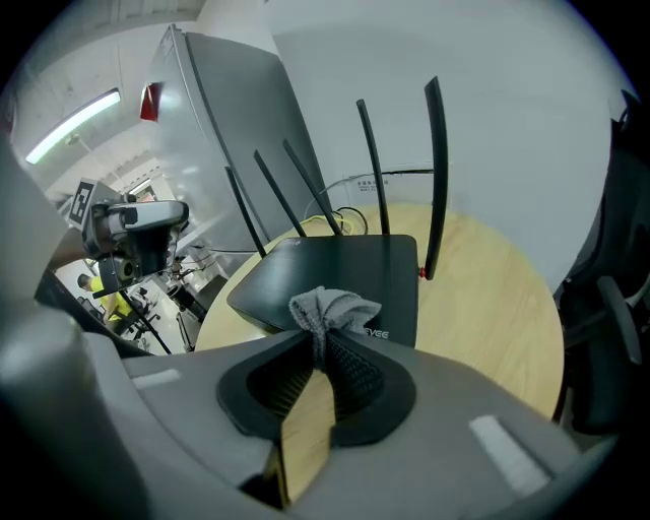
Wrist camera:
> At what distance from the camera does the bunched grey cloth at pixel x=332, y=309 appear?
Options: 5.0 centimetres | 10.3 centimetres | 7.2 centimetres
10.3 centimetres
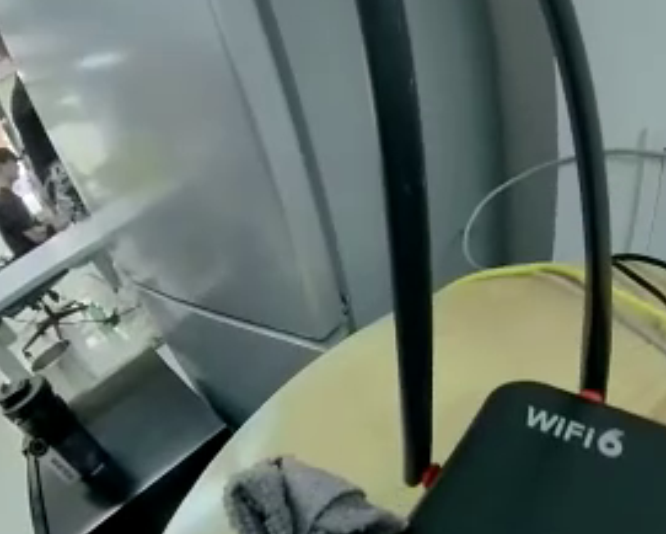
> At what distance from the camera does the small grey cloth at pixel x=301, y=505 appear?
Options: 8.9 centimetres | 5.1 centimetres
8.9 centimetres
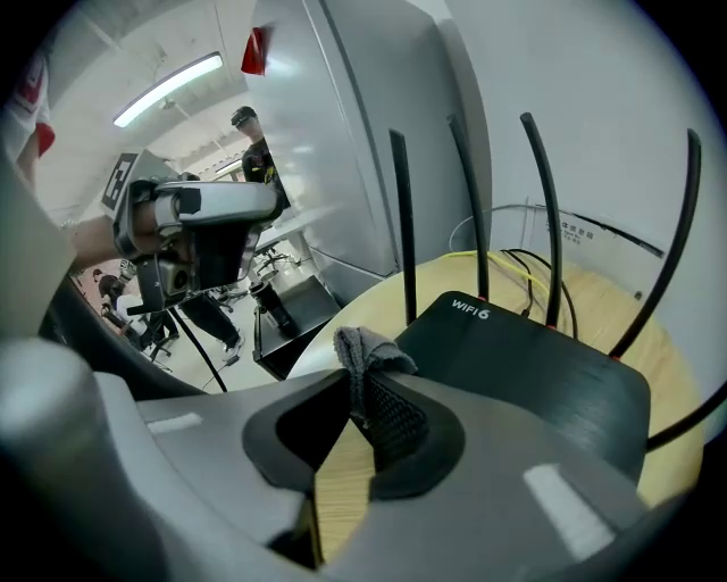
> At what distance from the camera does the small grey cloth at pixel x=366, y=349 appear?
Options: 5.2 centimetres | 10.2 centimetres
10.2 centimetres
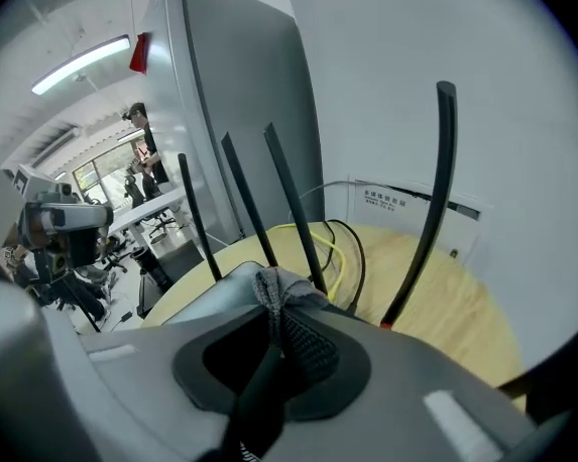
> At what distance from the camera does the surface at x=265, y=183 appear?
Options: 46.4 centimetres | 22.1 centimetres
46.4 centimetres
